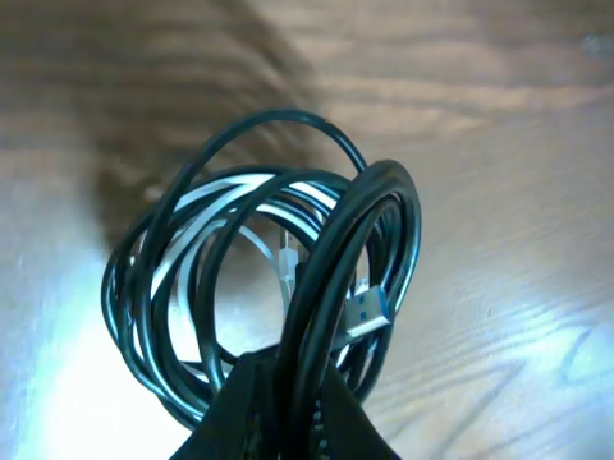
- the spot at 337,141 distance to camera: 0.210 meters
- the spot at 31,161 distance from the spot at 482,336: 0.289 meters
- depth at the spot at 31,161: 0.159 meters
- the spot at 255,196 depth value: 0.139 meters
